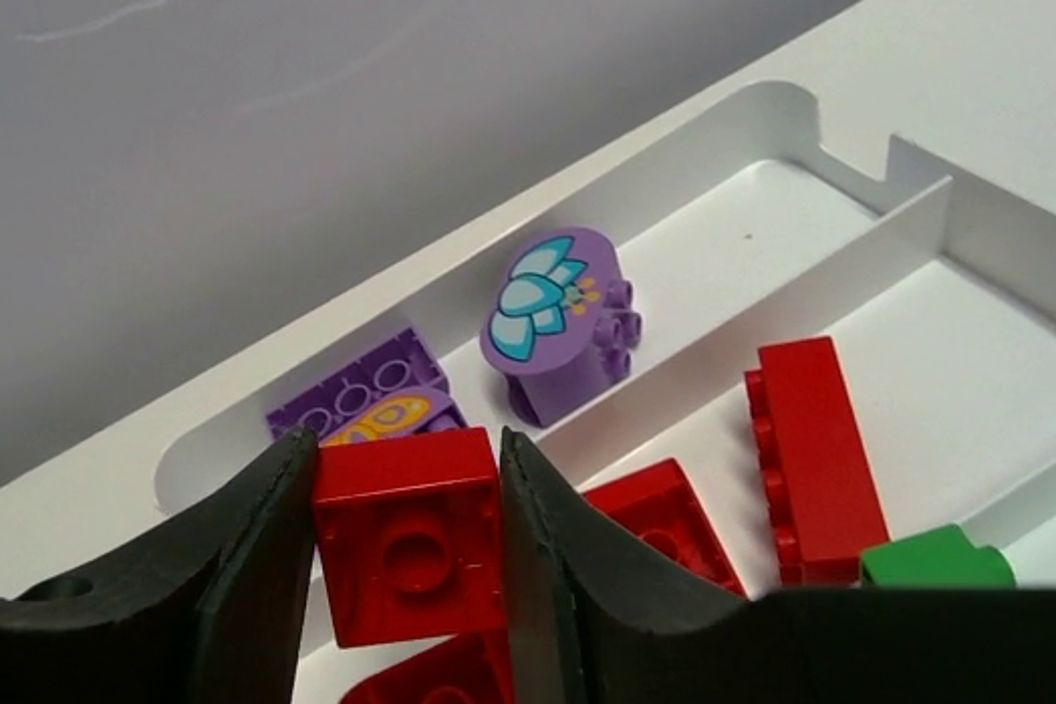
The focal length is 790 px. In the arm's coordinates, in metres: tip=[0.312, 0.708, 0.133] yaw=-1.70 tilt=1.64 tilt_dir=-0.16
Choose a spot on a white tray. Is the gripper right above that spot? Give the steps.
White tray: pixel (948, 289)
Where the gripper would land: (410, 450)
Error right in the picture: about 0.138 m
Error up in the picture: about 0.092 m
Picture right, in the arm's axes = (cos(yaw), sin(yaw)) = (cos(-1.70), sin(-1.70)) = (-0.129, -0.992)
Picture up, in the arm's axes = (-sin(yaw), cos(yaw)) = (0.992, -0.129)
Move = error right * picture right + error up * picture up = 0.138 * (-0.129, -0.992) + 0.092 * (0.992, -0.129) = (0.073, -0.149) m
New position = tip + move = (0.312, 0.708) + (0.073, -0.149) = (0.385, 0.559) m
Distance to move = sqrt(0.073^2 + (-0.149)^2) = 0.166 m
Lined up (within 0.02 m)? 0.166 >= 0.02, so no
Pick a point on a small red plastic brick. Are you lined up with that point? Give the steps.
Small red plastic brick: pixel (406, 507)
Where the gripper would land: (410, 450)
Error right in the picture: about 0.003 m
Error up in the picture: about -0.019 m
Picture right, in the arm's axes = (cos(yaw), sin(yaw)) = (cos(-1.70), sin(-1.70)) = (-0.129, -0.992)
Picture up, in the arm's axes = (-sin(yaw), cos(yaw)) = (0.992, -0.129)
Move = error right * picture right + error up * picture up = 0.003 * (-0.129, -0.992) + (-0.019) * (0.992, -0.129) = (-0.019, -0.001) m
New position = tip + move = (0.312, 0.708) + (-0.019, -0.001) = (0.293, 0.707) m
Distance to move = sqrt((-0.019)^2 + (-0.001)^2) = 0.019 m
Lined up (within 0.02 m)? 0.019 < 0.02, so yes
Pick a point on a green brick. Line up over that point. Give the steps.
Green brick: pixel (938, 557)
Where the gripper would land: (410, 450)
Error right in the picture: about 0.090 m
Error up in the picture: about -0.016 m
Picture right, in the arm's axes = (cos(yaw), sin(yaw)) = (cos(-1.70), sin(-1.70)) = (-0.129, -0.992)
Picture up, in the arm's axes = (-sin(yaw), cos(yaw)) = (0.992, -0.129)
Move = error right * picture right + error up * picture up = 0.090 * (-0.129, -0.992) + (-0.016) * (0.992, -0.129) = (-0.027, -0.087) m
New position = tip + move = (0.312, 0.708) + (-0.027, -0.087) = (0.285, 0.621) m
Distance to move = sqrt((-0.027)^2 + (-0.087)^2) = 0.091 m
Lined up before the move (within 0.02 m)? 0.091 >= 0.02, so no
